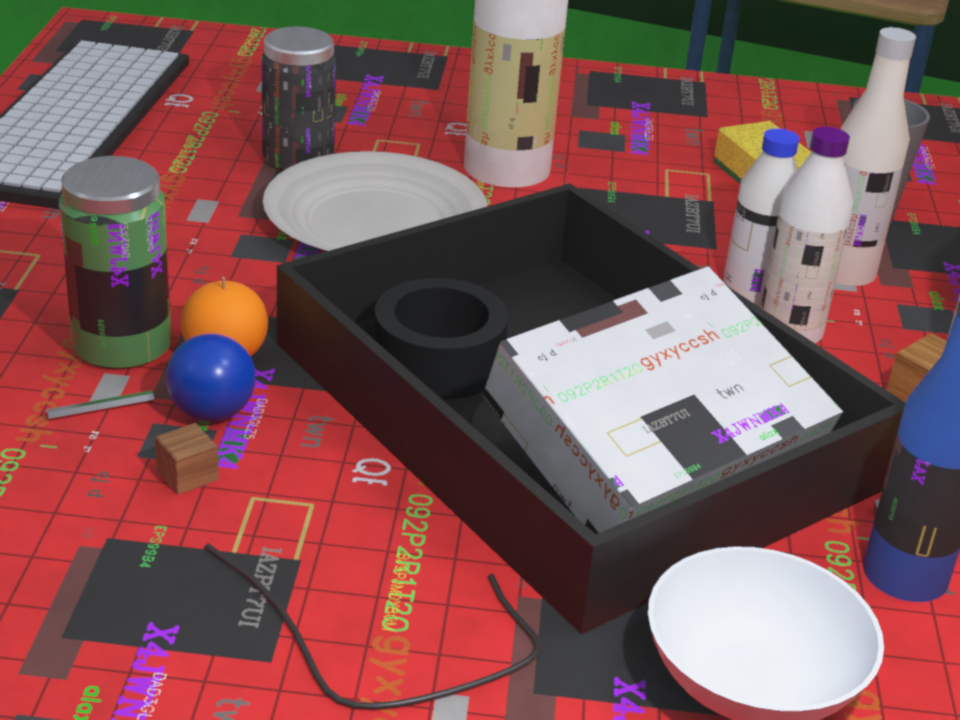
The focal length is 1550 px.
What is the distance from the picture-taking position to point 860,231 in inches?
54.64

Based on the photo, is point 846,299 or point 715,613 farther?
point 846,299

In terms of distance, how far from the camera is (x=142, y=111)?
1.600 m

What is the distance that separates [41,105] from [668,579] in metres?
0.910

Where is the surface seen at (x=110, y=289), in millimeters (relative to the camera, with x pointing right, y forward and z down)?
(-281, 1180, -54)

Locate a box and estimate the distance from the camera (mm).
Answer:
[653, 398], 1084 mm

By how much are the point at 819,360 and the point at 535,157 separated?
17.77 inches

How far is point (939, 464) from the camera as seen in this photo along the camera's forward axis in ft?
3.274

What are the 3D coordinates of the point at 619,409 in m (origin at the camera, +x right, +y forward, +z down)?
(0.096, 1.070, 0.034)

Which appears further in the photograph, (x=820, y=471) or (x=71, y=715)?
(x=820, y=471)

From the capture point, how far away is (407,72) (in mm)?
1756

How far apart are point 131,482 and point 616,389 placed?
0.353m

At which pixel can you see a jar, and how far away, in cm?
(115, 261), 116.7 cm

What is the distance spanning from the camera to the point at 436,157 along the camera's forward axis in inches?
62.24

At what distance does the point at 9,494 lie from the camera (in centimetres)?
109.1

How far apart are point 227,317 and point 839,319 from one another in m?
0.539

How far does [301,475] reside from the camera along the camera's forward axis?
1131mm

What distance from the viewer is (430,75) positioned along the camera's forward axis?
5.753 ft
